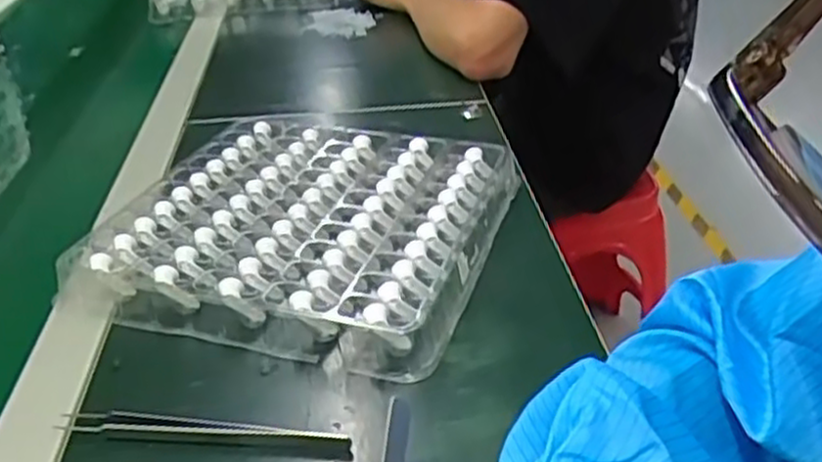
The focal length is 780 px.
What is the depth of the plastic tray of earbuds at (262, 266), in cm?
56.8
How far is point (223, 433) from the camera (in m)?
0.40
